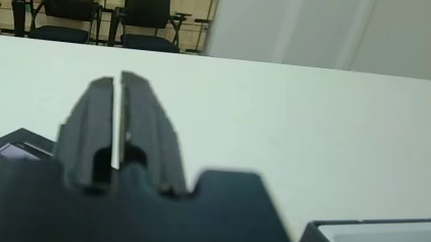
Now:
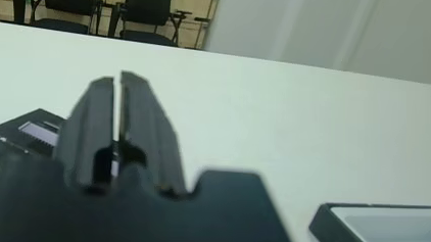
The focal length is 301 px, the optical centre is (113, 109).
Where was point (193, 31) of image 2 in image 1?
[194, 32]
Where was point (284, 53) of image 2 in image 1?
[287, 52]
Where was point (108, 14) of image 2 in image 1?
[108, 19]
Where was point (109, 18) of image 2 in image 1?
[109, 23]
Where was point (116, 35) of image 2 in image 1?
[117, 39]
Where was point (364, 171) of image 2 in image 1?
[360, 180]
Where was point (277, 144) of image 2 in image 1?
[270, 154]
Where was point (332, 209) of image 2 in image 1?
[320, 228]
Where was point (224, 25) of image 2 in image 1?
[224, 25]
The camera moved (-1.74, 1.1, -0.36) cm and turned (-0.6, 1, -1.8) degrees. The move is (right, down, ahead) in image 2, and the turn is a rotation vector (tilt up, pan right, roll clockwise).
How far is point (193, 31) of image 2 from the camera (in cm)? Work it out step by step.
Match in image 1: (194, 32)
Lens distortion: small
Without the rotation = (194, 32) rotated by (0.6, -1, 1.8) degrees = (191, 31)
Disparity in x = 191 - 193 = -2 px, too small to triangulate
Estimated depth: about 260.5 cm
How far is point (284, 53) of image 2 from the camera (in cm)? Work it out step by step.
Match in image 1: (287, 52)
Lens distortion: small
Without the rotation = (287, 52) rotated by (0.6, -1, 1.8) degrees = (282, 55)
Disparity in x = 282 - 284 = -2 px, too small to triangulate
Estimated depth: about 238.5 cm
